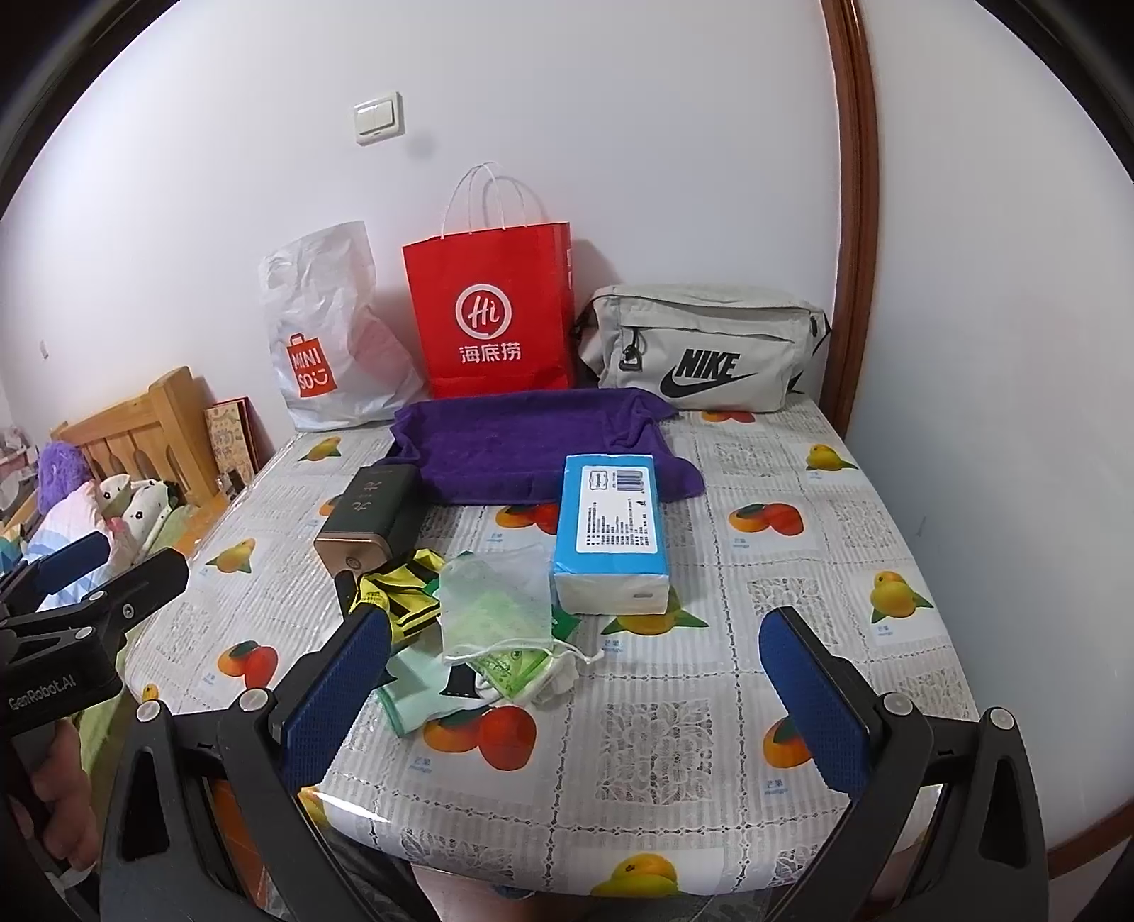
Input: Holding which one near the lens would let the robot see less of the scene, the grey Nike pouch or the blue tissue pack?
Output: the grey Nike pouch
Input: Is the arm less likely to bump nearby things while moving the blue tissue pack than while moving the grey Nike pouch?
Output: yes
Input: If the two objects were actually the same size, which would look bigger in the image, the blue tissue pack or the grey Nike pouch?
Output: the blue tissue pack
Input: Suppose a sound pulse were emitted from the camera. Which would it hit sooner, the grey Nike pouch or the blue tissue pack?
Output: the blue tissue pack
